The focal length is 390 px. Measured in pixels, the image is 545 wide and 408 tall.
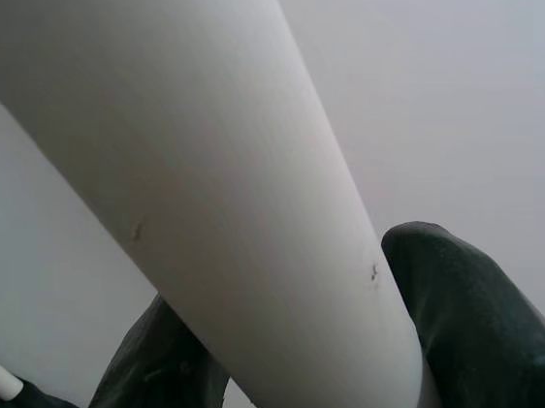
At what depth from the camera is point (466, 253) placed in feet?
0.229

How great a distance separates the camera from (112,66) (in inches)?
1.95

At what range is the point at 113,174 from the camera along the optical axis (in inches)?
2.16

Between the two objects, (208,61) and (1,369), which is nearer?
(208,61)

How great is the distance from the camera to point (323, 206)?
55mm

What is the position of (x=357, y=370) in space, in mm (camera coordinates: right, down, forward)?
(12, 24, 57)

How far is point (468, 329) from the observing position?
0.060 metres

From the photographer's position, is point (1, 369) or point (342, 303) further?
point (1, 369)

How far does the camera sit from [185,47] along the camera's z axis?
0.049m

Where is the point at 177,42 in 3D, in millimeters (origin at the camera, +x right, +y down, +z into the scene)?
(-12, -20, 49)

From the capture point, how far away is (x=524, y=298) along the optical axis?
6.2 cm

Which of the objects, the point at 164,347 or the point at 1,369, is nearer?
the point at 164,347

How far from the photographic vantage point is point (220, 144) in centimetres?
5.2

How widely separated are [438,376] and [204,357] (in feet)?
0.127

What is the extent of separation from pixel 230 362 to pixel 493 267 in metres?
0.048

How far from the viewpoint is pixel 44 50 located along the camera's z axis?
5.1cm

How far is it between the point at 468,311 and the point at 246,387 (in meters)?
0.038

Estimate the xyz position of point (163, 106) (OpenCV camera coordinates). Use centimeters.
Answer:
(-1.4, -1.2, 5.1)
